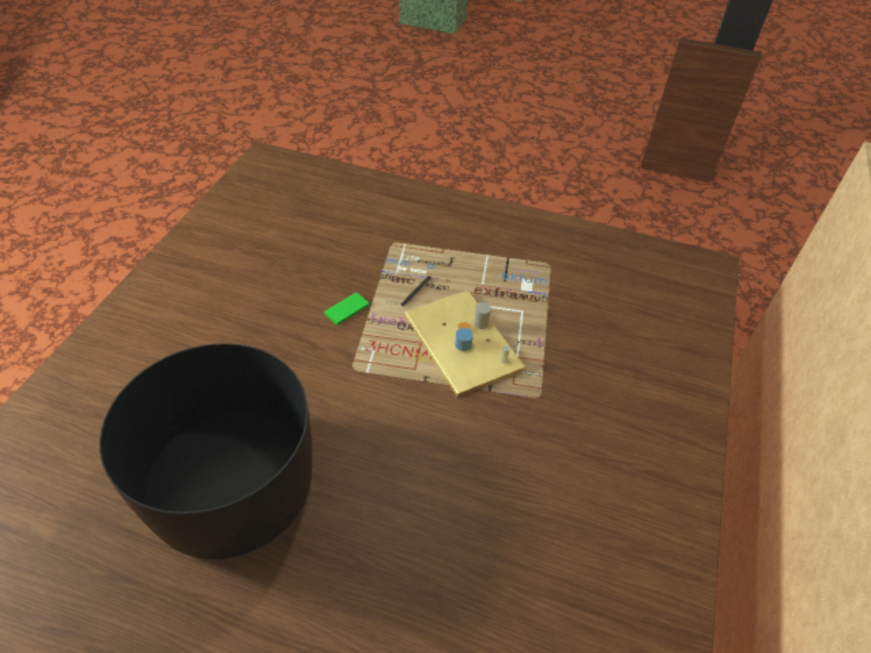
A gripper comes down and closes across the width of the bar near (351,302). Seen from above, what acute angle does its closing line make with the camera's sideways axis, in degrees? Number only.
45
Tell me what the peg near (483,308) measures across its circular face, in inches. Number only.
1.0
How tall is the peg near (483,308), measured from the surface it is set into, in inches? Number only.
1.5
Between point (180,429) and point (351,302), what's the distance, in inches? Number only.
13.3
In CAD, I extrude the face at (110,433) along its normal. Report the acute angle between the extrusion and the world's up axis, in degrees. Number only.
89
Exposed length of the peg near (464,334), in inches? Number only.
1.0
